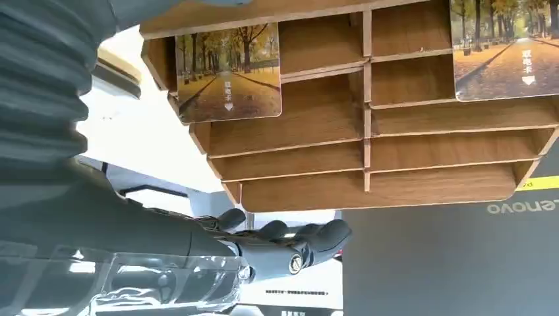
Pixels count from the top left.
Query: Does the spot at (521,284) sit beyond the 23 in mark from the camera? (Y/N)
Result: N
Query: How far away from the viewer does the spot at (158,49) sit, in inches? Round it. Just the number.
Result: 6
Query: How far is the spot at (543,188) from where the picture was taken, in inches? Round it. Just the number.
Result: 11
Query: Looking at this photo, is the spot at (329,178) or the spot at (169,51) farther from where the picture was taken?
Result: spot at (329,178)
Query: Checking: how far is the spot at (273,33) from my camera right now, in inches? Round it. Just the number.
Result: 6
